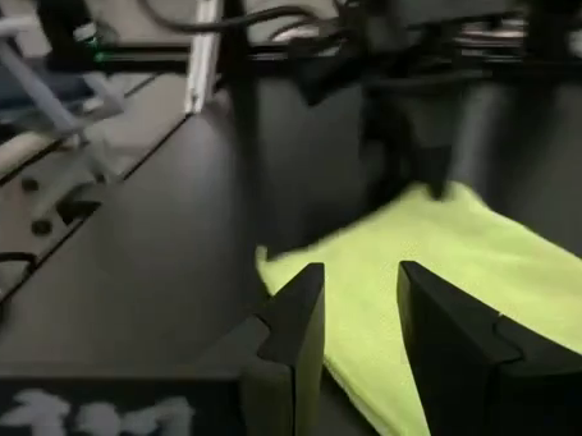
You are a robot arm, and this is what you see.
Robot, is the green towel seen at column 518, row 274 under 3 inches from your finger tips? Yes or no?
No.
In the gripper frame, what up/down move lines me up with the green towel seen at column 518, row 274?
2.3 inches down.
